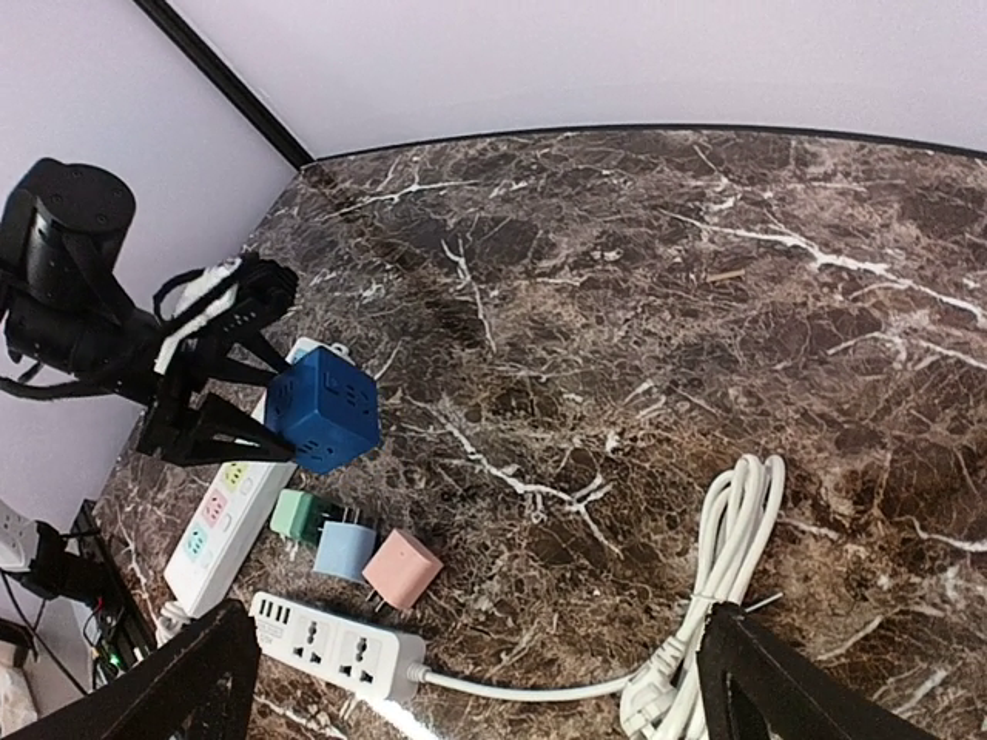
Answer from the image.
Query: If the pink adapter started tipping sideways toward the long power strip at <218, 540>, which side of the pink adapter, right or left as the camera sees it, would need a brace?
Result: left
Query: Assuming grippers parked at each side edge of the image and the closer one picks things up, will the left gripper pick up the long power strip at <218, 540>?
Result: yes
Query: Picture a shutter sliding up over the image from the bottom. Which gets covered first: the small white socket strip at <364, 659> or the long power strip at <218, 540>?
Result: the small white socket strip
